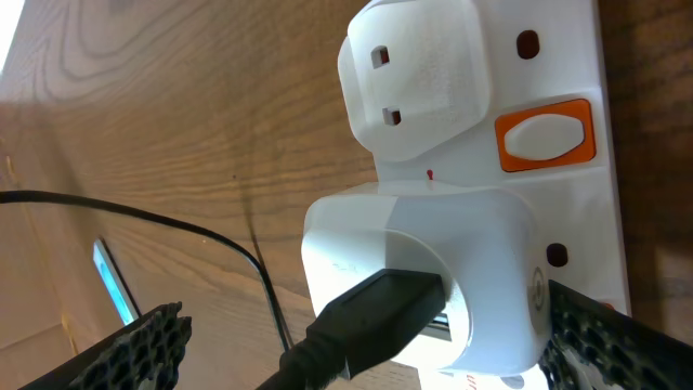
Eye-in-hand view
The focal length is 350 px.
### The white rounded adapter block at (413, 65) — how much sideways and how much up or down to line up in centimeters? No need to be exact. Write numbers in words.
right by two centimetres, up by six centimetres

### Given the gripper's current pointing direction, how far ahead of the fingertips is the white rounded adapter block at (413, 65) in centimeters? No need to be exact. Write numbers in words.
four centimetres

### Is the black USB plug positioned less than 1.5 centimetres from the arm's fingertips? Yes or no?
no

